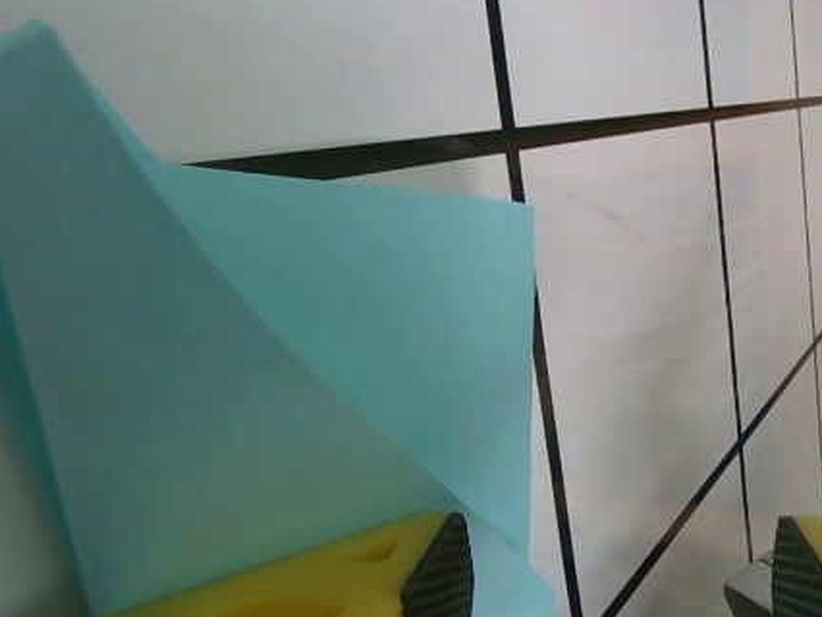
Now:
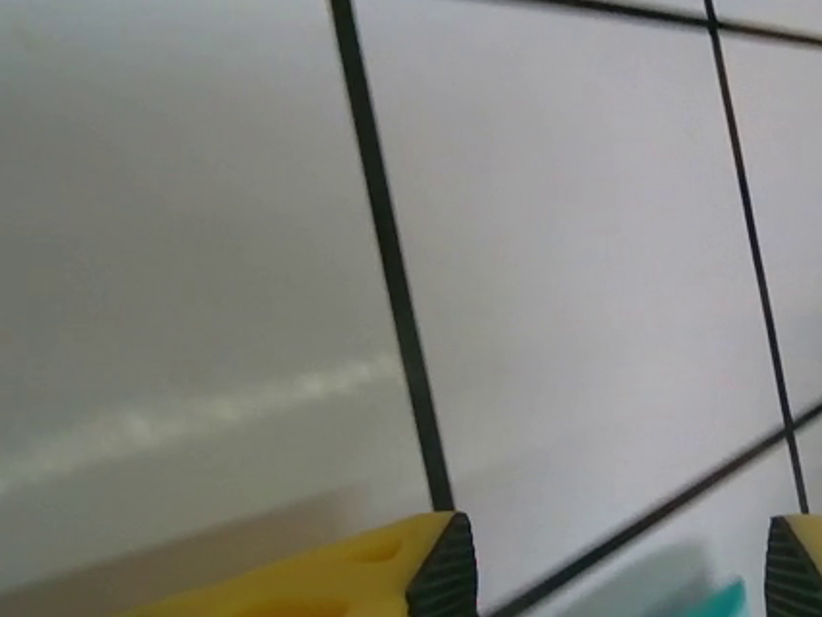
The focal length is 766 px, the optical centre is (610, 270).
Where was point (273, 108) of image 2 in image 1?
out of view
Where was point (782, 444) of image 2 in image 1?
[497, 155]
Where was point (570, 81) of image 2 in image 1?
out of view
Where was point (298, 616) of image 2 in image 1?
on the gripper
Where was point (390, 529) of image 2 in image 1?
on the gripper
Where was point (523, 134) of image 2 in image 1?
out of view
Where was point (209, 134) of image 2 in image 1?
out of view
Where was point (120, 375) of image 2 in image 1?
out of view
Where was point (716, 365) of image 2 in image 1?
out of view
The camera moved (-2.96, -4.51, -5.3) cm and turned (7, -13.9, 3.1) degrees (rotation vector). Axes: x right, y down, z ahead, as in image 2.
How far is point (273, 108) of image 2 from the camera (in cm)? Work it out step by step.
Same point in image 1: out of view, so can't triangulate
Depth by eye ≈ 10.0 cm
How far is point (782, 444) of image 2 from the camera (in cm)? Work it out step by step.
Same point in image 1: (497, 155)
Lens distortion: small
Corrected for the turn = (497, 155) rotated by (-7, 13.9, -3.1) degrees = (681, 251)
Shift in y = 251 − 444 = -193 px
Pixels from centre = 251 − 270 = -19 px
Depth = (focal length × move down − pixels from centre × move ahead) / shift = (766 × (-4.51) − (-19) × (-5.3)) / (-193) = (-3454.66 − 100.7) / (-193) = -3555.36 / (-193) = 18.4 cm
